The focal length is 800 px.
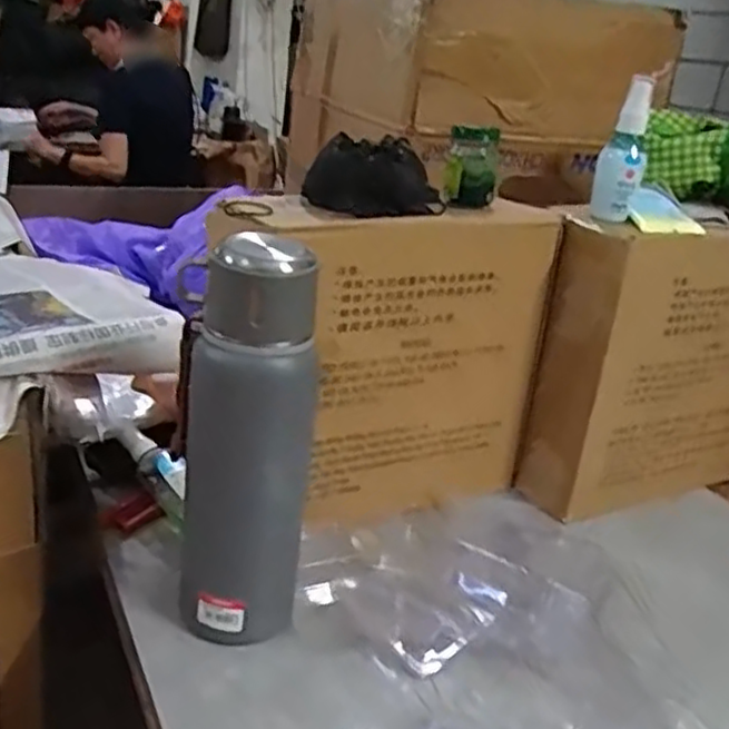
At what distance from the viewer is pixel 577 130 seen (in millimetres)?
930

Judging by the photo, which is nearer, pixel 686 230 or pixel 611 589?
pixel 611 589

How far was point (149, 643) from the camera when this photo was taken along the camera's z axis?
1.790 ft

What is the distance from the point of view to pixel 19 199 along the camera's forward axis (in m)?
1.532

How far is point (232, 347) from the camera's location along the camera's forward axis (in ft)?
1.603

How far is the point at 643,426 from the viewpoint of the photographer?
77.2 cm

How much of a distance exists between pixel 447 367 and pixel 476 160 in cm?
18.0

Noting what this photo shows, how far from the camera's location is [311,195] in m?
0.645

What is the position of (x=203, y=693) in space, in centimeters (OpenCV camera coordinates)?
(-10.4, 21.2, 51.3)

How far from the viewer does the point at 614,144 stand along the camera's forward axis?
0.703 metres

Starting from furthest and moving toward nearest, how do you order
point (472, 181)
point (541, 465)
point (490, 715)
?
1. point (541, 465)
2. point (472, 181)
3. point (490, 715)

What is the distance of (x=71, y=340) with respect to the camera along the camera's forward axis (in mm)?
591

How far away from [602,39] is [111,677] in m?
0.870

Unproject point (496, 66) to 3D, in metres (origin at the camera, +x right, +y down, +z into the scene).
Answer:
(0.142, -0.322, 0.860)

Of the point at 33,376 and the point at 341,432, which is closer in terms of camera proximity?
the point at 33,376

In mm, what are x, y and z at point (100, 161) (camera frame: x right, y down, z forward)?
(-850, -653, 2505)

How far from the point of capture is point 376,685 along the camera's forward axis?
0.534m

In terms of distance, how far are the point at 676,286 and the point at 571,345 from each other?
102mm

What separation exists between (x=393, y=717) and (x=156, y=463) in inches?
11.93

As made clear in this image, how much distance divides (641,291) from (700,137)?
21.3cm

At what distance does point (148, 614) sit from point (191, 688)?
2.95 inches

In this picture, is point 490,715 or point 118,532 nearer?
point 490,715

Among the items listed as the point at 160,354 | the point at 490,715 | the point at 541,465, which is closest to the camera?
the point at 490,715
